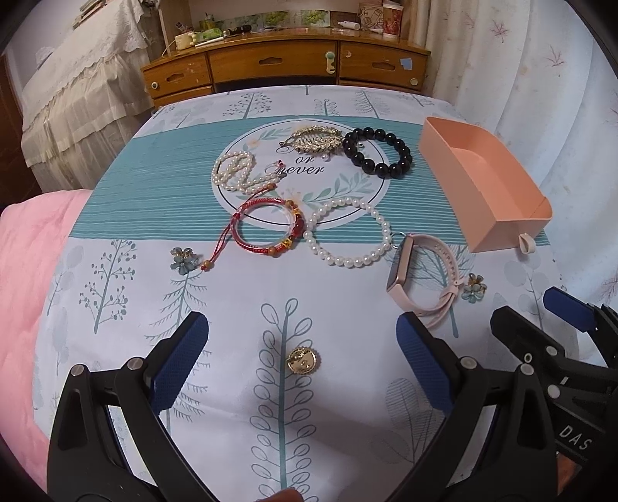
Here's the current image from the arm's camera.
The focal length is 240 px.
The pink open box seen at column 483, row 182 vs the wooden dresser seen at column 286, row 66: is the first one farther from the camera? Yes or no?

No

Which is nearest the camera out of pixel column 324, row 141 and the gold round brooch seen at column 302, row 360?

The closer one is the gold round brooch seen at column 302, row 360.

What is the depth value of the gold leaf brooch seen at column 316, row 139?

I'd estimate 28.3 cm.

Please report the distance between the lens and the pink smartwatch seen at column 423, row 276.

It's 17.5 cm away.

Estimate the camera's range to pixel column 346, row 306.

It's roughly 16.6 cm from the lens.

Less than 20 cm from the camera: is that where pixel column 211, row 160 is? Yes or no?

No

